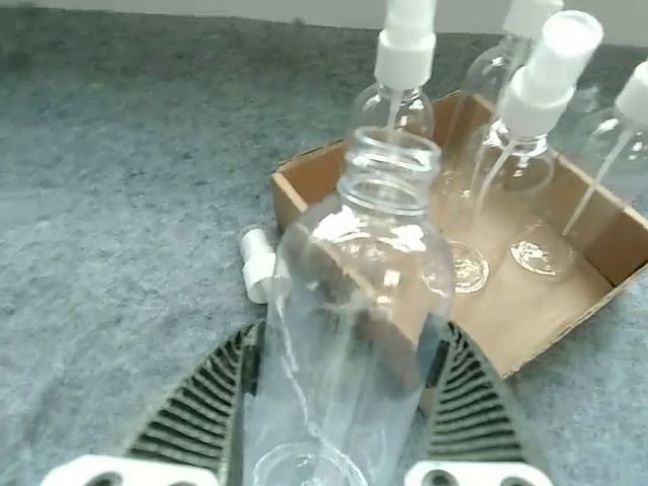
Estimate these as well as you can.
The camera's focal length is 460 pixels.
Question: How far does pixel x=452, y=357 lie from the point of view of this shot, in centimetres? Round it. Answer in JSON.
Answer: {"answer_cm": 11}

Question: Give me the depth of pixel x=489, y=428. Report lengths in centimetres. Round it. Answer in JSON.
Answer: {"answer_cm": 9}

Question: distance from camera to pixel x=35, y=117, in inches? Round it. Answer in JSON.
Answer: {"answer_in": 13}

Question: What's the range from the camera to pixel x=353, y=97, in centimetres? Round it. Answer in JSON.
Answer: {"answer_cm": 36}

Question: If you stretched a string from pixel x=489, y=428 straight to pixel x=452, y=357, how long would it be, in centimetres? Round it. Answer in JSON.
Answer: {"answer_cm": 2}

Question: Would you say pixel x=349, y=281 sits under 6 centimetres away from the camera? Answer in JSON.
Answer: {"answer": false}

